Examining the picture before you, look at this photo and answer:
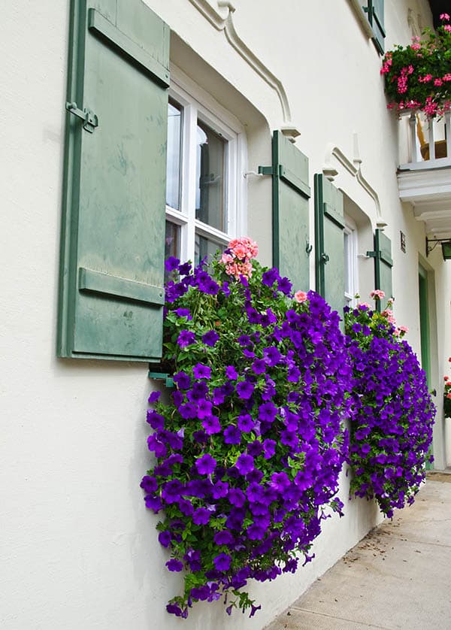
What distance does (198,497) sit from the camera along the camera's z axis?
202cm

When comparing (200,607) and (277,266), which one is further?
(277,266)

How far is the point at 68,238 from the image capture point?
69.2 inches

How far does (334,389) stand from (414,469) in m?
2.15

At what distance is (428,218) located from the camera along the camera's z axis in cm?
748

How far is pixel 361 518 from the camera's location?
4.45 meters

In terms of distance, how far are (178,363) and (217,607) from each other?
1064 mm

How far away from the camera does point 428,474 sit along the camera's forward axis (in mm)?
7785

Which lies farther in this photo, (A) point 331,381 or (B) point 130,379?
(A) point 331,381

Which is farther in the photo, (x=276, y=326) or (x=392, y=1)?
(x=392, y=1)

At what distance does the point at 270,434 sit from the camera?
2.22m

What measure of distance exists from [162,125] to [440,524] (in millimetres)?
4202

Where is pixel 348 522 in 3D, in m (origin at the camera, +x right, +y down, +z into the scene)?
(0.85, 1.44, 4.14)

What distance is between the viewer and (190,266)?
2334 millimetres

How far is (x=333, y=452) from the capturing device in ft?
8.32

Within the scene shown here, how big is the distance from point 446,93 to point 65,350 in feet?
18.0

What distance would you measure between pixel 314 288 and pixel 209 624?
215cm

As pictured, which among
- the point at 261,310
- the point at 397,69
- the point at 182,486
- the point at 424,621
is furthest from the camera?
the point at 397,69

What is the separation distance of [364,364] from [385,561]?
4.25 feet

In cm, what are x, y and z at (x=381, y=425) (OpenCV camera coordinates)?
(107, 75, 409)

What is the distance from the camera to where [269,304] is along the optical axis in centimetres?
245

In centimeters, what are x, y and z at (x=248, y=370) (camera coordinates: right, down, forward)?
(8, 20, 213)

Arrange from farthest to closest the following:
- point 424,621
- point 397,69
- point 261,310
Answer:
1. point 397,69
2. point 424,621
3. point 261,310
